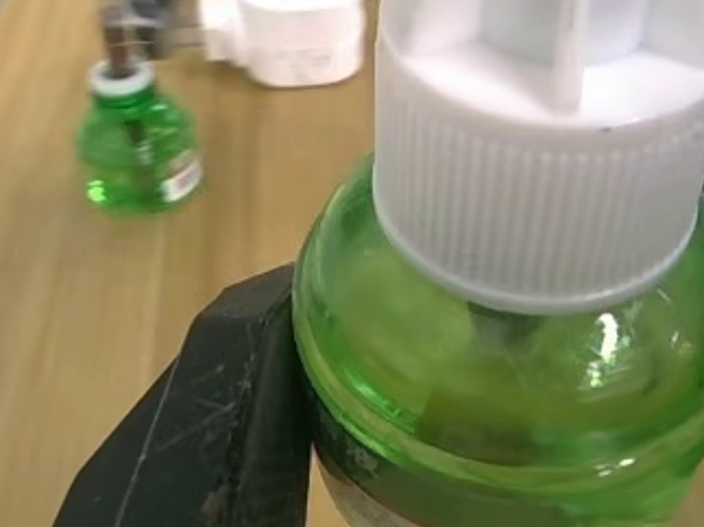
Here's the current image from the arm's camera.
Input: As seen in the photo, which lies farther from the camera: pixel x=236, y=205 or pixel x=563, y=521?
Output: I'd go with pixel x=236, y=205.
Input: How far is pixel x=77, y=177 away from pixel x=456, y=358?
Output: roughly 12.1 in
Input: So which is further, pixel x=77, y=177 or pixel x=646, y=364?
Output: Pixel x=77, y=177 is deeper.
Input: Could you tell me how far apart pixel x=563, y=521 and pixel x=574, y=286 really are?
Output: I'd say 0.9 in.
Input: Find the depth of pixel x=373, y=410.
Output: Roughly 2.8 in.
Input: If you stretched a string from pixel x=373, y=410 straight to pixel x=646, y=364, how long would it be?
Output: 0.9 in or so.
